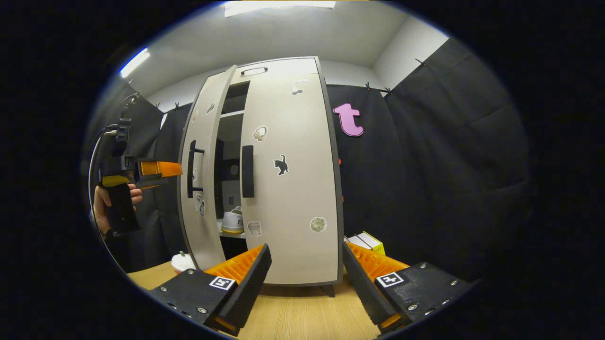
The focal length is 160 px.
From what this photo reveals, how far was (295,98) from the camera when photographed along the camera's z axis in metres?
0.433

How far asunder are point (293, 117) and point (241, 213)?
0.391 m

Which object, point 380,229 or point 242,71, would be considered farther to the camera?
point 380,229

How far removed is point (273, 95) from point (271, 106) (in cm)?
5.8

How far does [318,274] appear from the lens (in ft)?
1.198

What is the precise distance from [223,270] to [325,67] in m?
2.184

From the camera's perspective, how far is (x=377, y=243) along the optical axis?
420mm

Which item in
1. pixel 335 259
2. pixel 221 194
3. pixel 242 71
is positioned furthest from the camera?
pixel 221 194

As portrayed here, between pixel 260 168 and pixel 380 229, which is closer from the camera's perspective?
pixel 260 168

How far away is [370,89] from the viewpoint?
969mm

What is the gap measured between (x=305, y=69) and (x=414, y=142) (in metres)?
0.775

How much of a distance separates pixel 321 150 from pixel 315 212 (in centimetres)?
18.9

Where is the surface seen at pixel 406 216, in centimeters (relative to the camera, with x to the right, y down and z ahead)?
(65.1, 30.3, 75.7)

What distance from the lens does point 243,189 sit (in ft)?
1.127

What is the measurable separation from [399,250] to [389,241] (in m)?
0.132

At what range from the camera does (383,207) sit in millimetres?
794

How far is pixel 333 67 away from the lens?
1487mm

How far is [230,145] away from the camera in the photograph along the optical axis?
0.753 metres

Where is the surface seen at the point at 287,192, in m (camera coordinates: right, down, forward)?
(-0.043, 0.056, 0.391)

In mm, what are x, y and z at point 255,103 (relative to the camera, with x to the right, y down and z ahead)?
(-157, -264, 432)

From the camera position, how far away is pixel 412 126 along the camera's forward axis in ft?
2.430

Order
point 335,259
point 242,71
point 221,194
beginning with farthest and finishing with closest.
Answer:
1. point 221,194
2. point 242,71
3. point 335,259
